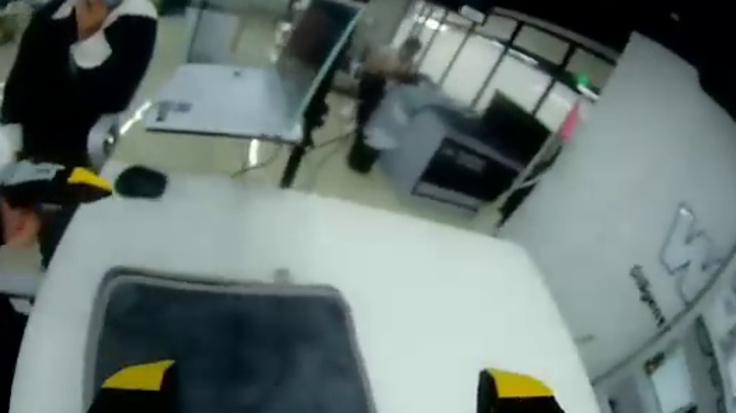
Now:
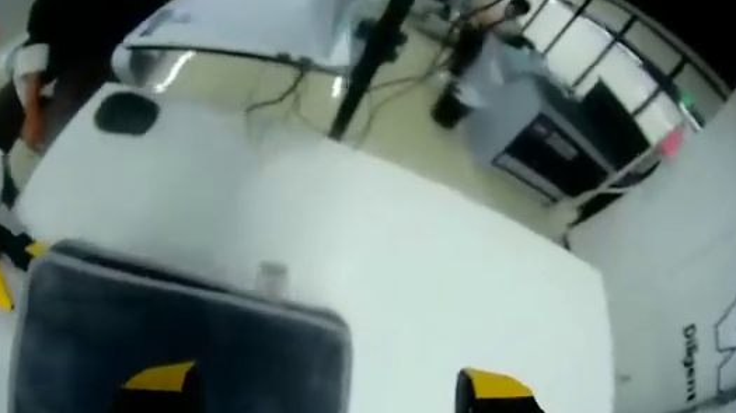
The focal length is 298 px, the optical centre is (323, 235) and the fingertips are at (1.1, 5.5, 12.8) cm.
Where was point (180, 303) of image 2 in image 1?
[222, 298]
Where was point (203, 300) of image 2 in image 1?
[238, 294]
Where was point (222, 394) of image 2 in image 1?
[270, 351]
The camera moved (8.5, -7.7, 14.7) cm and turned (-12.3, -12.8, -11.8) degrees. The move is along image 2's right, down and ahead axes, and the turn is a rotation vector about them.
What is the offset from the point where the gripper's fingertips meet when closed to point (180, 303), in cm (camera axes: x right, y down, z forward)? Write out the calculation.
Same point in image 1: (222, 298)
Lens distortion: too large to triangulate
Depth ≈ 23.7 cm
Right of the camera ≈ -12.7 cm
Down from the camera ≈ 6.0 cm
Offset = (right, down, depth) − fingertips = (-12.7, 6.0, 23.7) − (1.1, 5.5, 12.8) = (-13.8, 0.5, 10.9) cm
Between the fingers? no
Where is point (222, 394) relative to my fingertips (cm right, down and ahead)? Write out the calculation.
Same point in image 1: (270, 351)
Lens distortion: too large to triangulate
Depth ≈ 21.4 cm
Right of the camera ≈ -8.5 cm
Down from the camera ≈ 13.3 cm
Offset = (right, down, depth) − fingertips = (-8.5, 13.3, 21.4) − (1.1, 5.5, 12.8) = (-9.6, 7.8, 8.6) cm
Between the fingers? no
